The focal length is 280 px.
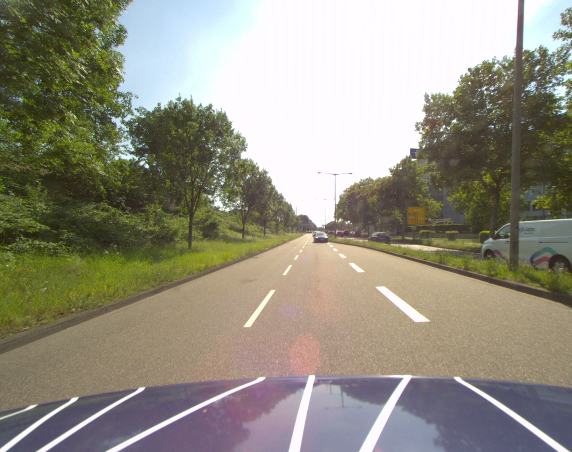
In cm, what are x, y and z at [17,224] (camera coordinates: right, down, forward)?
(-1000, -4, 1175)

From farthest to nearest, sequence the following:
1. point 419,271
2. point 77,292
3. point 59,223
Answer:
point 59,223 > point 419,271 > point 77,292

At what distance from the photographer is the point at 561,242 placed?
315 inches

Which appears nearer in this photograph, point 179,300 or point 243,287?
point 179,300

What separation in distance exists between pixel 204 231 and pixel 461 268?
21938 mm

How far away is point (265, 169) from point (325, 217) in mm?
44439

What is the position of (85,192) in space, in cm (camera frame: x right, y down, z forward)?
(-1321, -217, 2039)

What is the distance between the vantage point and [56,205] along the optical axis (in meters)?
17.8

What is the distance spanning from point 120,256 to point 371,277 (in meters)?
10.2

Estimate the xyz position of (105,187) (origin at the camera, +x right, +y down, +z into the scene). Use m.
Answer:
(-13.04, -2.79, 22.23)

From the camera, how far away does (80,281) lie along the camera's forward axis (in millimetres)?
9051

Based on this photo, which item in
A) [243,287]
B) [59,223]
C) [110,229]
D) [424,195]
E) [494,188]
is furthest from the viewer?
[424,195]

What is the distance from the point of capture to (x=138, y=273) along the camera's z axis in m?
10.1

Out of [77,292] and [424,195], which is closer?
[77,292]

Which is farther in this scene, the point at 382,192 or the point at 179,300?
the point at 382,192

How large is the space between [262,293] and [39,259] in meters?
8.40

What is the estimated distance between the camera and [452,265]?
10.2m

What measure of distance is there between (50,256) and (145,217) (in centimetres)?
1167

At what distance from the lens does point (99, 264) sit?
11.0 m

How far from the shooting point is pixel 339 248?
26.0 metres

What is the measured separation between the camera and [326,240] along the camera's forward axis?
39.4m

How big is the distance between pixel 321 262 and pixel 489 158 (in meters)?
15.4

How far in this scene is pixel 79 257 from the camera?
12098mm
